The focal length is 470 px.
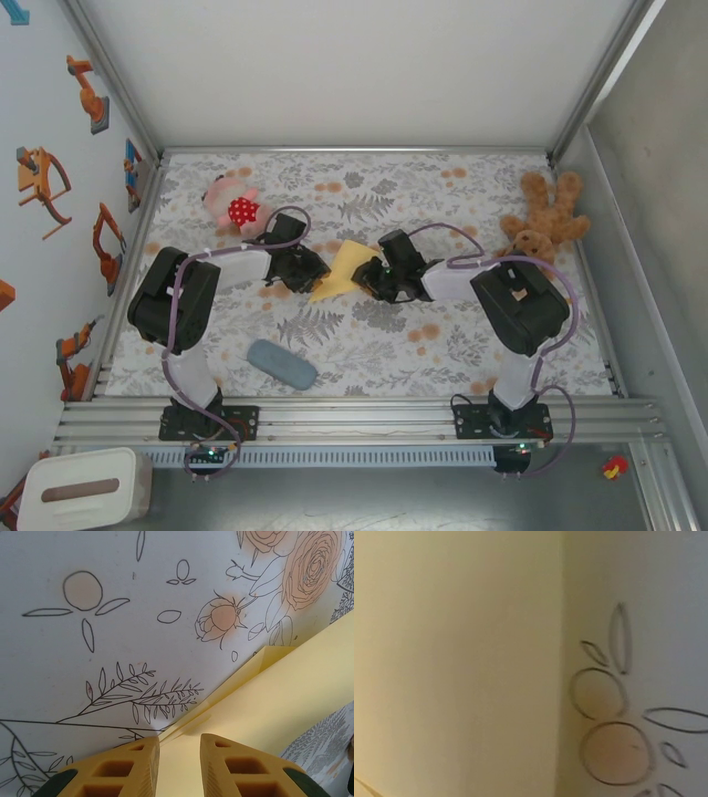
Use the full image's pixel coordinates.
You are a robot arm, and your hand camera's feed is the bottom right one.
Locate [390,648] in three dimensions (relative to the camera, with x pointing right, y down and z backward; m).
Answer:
(-0.031, -0.003, -0.103)

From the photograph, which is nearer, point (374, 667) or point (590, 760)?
point (590, 760)

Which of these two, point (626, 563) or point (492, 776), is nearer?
point (626, 563)

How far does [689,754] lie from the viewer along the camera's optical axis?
2.70 inches

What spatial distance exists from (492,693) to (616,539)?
35mm

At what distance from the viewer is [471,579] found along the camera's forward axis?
0.279 ft

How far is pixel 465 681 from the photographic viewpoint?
3.62 inches

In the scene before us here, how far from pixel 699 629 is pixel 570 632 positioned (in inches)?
0.77

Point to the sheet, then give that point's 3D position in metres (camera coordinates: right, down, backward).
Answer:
[417,641], at (-0.024, -0.005, -0.097)

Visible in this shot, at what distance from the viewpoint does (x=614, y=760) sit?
0.077 meters

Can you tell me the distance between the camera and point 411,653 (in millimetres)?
100

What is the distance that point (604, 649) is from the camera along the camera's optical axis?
0.073m

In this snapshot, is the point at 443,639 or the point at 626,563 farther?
the point at 443,639

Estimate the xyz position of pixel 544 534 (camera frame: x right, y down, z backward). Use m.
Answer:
(0.002, -0.020, -0.075)

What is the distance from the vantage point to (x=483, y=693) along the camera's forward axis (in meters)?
0.090

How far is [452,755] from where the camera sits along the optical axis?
0.324 ft

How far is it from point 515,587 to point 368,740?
6.4 centimetres

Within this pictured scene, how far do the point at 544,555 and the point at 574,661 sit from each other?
0.017 metres
